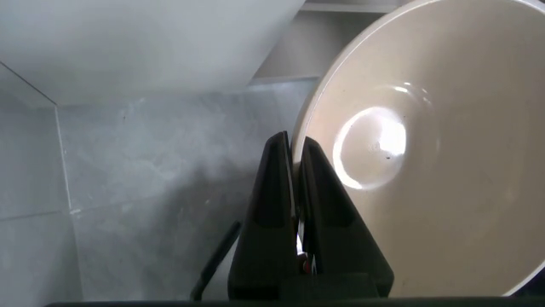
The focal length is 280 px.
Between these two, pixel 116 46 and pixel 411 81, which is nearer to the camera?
pixel 411 81

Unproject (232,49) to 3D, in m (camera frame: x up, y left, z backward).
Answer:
(0.181, 0.065, -0.468)

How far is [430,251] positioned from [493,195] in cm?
4.5

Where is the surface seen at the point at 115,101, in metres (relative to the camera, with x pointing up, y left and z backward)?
(0.134, 0.382, -0.677)

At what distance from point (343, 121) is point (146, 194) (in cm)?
64.0

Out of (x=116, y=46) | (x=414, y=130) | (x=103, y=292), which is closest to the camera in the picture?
(x=414, y=130)

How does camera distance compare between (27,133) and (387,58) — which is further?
(27,133)

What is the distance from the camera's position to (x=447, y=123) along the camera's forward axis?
16.0 cm

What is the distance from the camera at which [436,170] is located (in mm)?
165

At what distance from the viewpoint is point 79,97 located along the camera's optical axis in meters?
0.526

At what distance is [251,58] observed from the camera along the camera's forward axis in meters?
0.526

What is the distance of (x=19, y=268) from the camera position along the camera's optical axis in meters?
0.404

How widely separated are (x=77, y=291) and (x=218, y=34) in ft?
1.999

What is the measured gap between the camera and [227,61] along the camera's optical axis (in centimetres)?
51.6

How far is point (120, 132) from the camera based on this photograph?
0.675 meters

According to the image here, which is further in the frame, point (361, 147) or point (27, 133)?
point (27, 133)

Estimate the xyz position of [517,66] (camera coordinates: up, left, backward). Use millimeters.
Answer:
(41, -112, -126)

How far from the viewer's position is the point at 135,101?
27.37 inches

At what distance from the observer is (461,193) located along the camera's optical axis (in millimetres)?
157

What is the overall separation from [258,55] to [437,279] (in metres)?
0.463

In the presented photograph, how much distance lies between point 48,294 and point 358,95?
61.0cm

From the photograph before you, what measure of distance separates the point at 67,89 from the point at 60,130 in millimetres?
202

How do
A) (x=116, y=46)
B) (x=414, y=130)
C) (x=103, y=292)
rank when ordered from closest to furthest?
(x=414, y=130)
(x=116, y=46)
(x=103, y=292)
